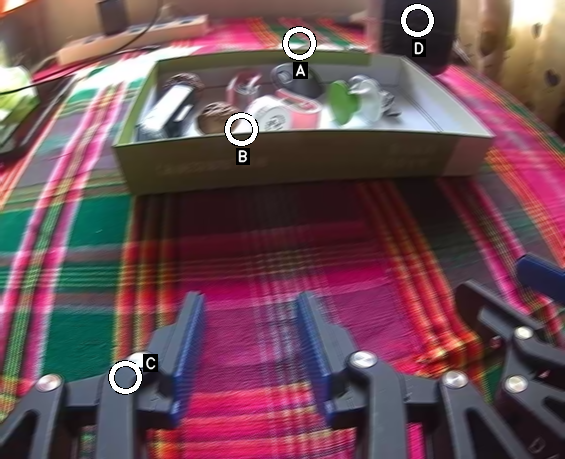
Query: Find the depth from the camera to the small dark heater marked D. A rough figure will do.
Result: 276 millimetres
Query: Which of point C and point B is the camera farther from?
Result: point B
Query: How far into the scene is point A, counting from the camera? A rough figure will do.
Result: 378 millimetres
